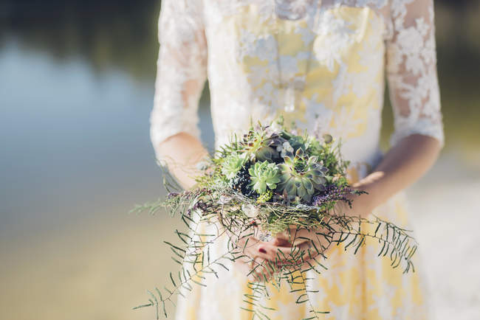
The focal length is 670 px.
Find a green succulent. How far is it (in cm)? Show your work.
Position in the image: (301, 175)
Opposite edges: (289, 197), (313, 155)
Size in the image = √((313 − 289)² + (197 − 155)²) = 48 px
Actual size ≈ 6.2 cm
Distance = focal length × actual size ÷ size in the image = 670 × 6.2 ÷ 48 = 86.5 cm
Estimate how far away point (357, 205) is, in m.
1.02
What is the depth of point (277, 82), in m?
1.10
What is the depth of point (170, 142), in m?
1.19
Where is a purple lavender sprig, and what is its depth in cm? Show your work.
Position in the image: (333, 195)
Opposite edges: (312, 200), (355, 190)
Size in the image = √((355 − 312)² + (200 − 190)²) = 44 px
Actual size ≈ 5.8 cm
Distance = focal length × actual size ÷ size in the image = 670 × 5.8 ÷ 44 = 88.3 cm
